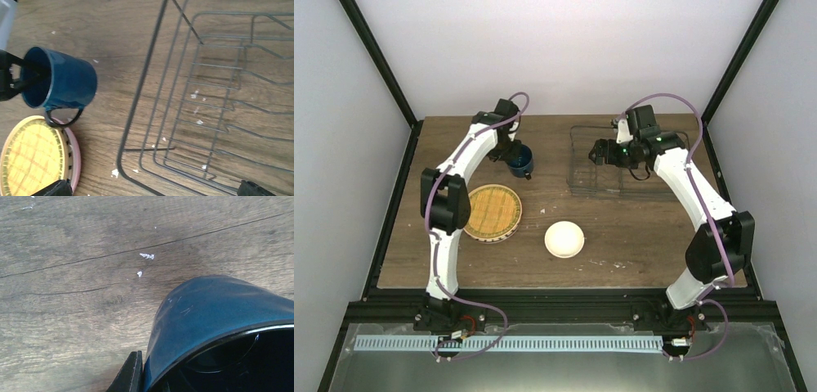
Left/right offset of the mug at column 66, row 80 with respect to the end effector (centimetres)? No need to be exact. Just the number. Count left as positive. 12
Relative to the gripper, is the pink plate at column 74, row 157 on the left? Yep
Along the line the hand is pointing, how far ahead of the fingertips does the pink plate at column 74, row 157 lie (centimetres)? No need to be exact. Just the number. 23
How far must you still advance to be level with the mug at column 66, row 80 (centimetres)? No need to be exact. Just the number. 20
